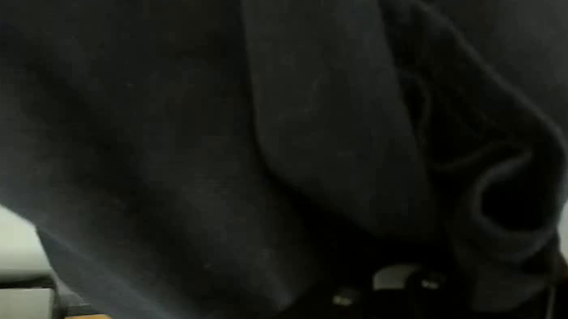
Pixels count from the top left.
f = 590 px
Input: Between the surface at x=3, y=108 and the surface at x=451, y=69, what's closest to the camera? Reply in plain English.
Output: Of the surface at x=3, y=108 and the surface at x=451, y=69, nearest the camera position is the surface at x=451, y=69.
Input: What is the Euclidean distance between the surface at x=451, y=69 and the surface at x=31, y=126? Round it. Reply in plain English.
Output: In the real scene, the surface at x=451, y=69 and the surface at x=31, y=126 are separated by 11 centimeters, point to point.
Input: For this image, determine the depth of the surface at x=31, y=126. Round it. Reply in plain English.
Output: The surface at x=31, y=126 is at a depth of 16 centimeters.
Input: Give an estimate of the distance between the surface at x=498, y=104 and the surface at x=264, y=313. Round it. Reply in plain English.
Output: Measured point to point, the surface at x=498, y=104 and the surface at x=264, y=313 are 8 centimeters apart.
